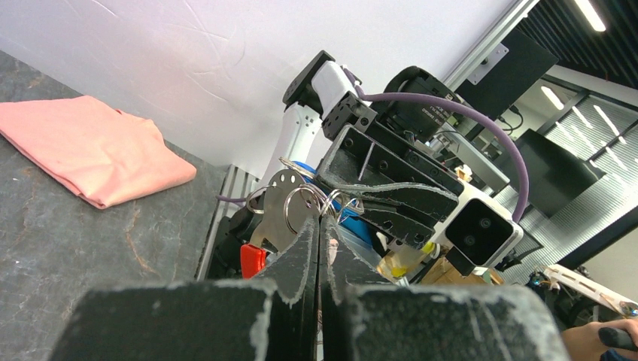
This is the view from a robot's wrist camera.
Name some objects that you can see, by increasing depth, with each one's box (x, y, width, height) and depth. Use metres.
1. pink cloth: [0, 96, 196, 113], 0.534 m
2. black monitor: [456, 29, 101, 90], 0.818 m
3. black monitor: [495, 130, 111, 87], 3.834 m

